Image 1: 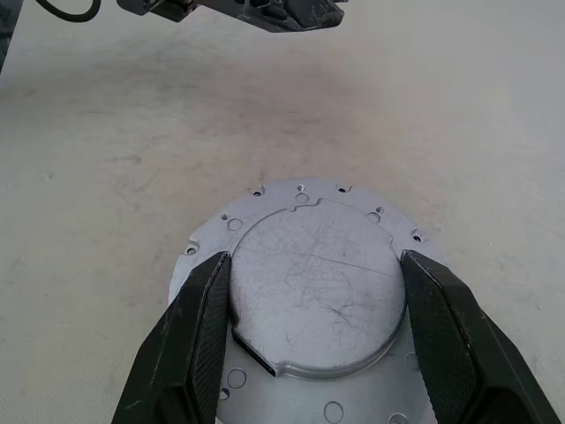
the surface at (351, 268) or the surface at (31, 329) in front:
The surface at (351, 268)
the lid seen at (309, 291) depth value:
98mm
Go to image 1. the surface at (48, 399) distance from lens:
117mm
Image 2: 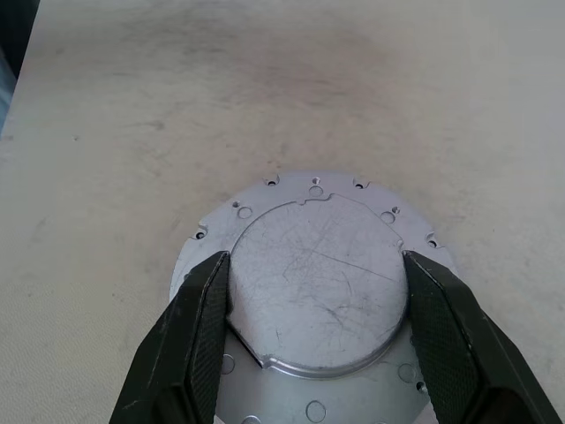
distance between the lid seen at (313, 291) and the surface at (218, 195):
80mm
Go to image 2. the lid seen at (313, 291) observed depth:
99mm
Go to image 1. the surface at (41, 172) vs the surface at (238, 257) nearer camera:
The surface at (238, 257)
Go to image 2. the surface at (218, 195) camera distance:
162mm
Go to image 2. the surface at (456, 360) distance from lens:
70mm
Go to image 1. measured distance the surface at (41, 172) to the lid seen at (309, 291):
173mm
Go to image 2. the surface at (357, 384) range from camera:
89mm
